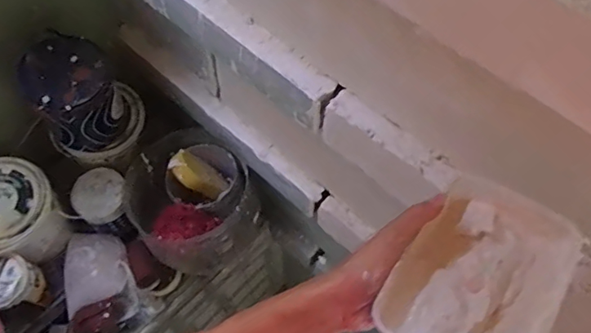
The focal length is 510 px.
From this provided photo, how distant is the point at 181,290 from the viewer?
105.7cm

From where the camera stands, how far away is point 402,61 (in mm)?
630

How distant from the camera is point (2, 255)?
0.913 metres

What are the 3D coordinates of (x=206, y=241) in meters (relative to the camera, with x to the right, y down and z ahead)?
(-0.161, 0.135, 0.927)

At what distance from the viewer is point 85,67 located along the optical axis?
869 mm

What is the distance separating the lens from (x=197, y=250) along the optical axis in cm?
95.3

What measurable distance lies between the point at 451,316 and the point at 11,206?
83.6cm

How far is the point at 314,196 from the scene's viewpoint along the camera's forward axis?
2.931 ft

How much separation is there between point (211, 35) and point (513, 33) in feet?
1.523

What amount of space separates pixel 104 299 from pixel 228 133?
407 millimetres

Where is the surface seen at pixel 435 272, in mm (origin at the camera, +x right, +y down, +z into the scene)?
(116, 88, 427)

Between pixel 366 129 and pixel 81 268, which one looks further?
pixel 81 268

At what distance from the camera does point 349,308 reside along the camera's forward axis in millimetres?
400

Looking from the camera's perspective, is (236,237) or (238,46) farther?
(236,237)

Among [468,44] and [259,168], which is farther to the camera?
[259,168]

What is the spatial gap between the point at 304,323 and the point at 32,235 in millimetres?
726

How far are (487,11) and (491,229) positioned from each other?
18.1cm

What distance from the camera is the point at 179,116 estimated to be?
1004 millimetres

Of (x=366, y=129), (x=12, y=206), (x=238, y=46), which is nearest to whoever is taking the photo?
(x=366, y=129)

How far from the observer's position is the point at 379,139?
615 mm

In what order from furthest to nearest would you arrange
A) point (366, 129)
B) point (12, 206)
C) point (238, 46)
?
point (12, 206), point (238, 46), point (366, 129)

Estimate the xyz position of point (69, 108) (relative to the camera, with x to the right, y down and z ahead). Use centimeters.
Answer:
(-36.8, -9.4, 83.9)

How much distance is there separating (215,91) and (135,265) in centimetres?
37.9
